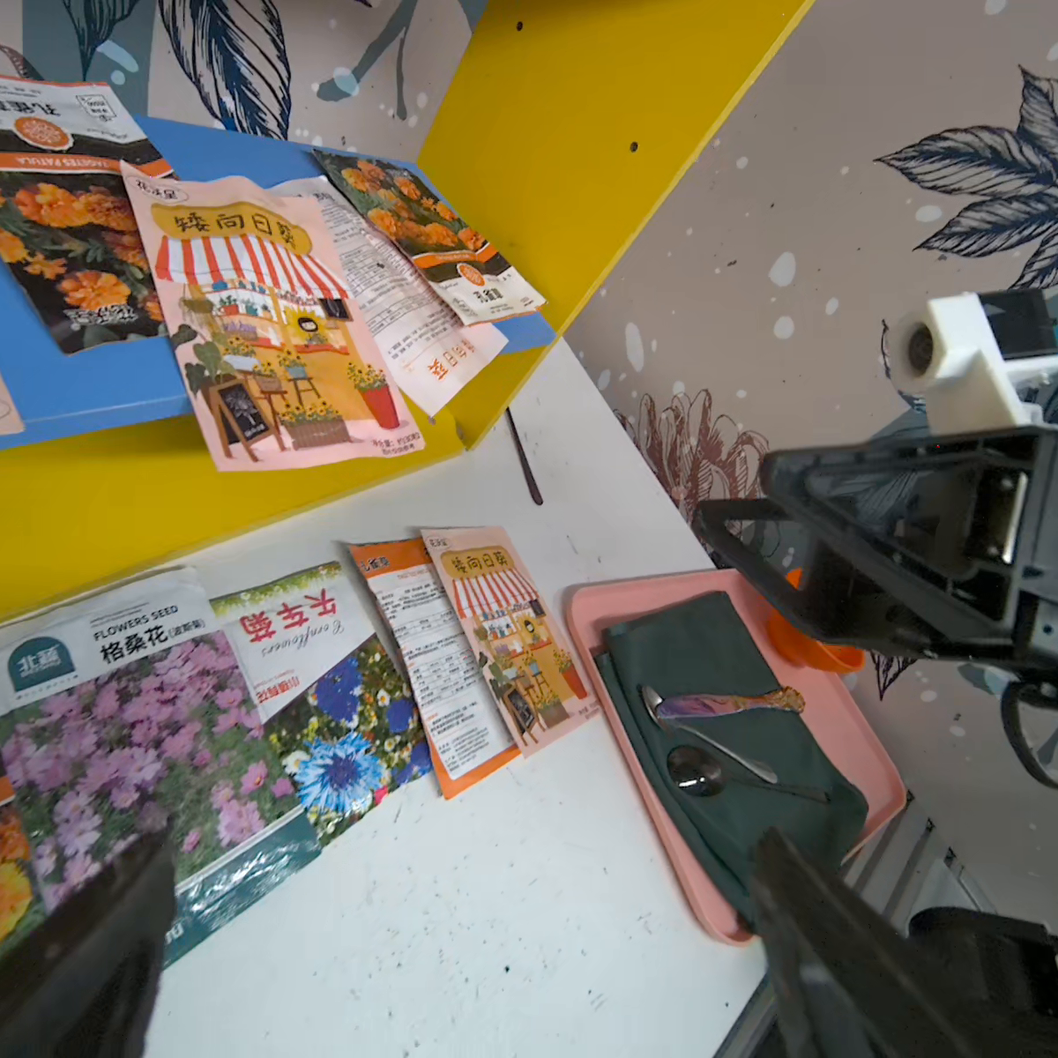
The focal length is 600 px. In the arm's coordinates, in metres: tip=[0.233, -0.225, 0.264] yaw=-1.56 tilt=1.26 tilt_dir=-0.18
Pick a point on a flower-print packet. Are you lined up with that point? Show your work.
Flower-print packet: at (130, 729)
Spot straight below the gripper: (169, 1006)
Gap right in the image ≈ -0.052 m
Gap up in the image ≈ 0.102 m
Image right, in the arm's axes = (cos(yaw), sin(yaw)) = (cos(-1.56), sin(-1.56)) = (0.011, -1.000)
Image up, in the arm's axes = (-sin(yaw), cos(yaw)) = (1.000, 0.011)
Move = gap right * image right + gap up * image up = -0.052 * (0.011, -1.000) + 0.102 * (1.000, 0.011) = (0.101, 0.053) m
New position = tip + move = (0.233, -0.225) + (0.101, 0.053) = (0.334, -0.172) m
Distance to move = sqrt(0.101^2 + 0.053^2) = 0.114 m
Lined up (within 0.02 m)? 0.114 >= 0.02, so no
